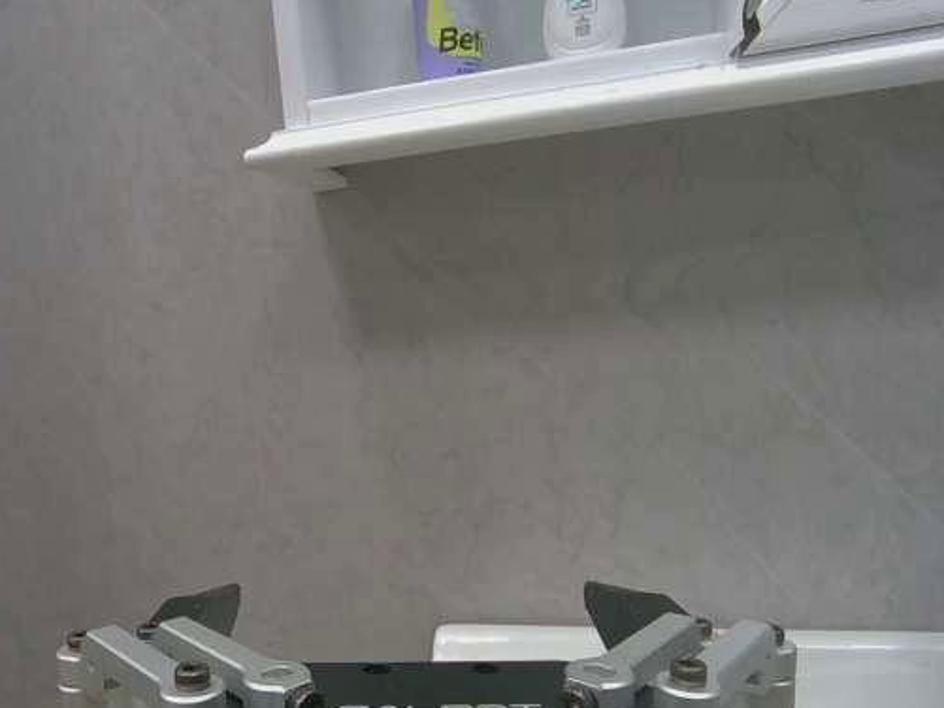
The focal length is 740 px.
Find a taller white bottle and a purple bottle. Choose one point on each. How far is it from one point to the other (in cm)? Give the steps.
Taller white bottle: pixel (585, 2), depth: about 44.2 cm
Purple bottle: pixel (451, 32), depth: about 47.4 cm
Gap across the image: about 7.8 cm
Depth gap = 47.4 - 44.2 = 3.2 cm
Straight-line distance = sqrt(gap across the image^2 + depth gap^2) = sqrt(7.8^2 + 3.2^2) = 8.4 cm
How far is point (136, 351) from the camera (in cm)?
65.7
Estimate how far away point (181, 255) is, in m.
0.630
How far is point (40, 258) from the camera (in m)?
0.665
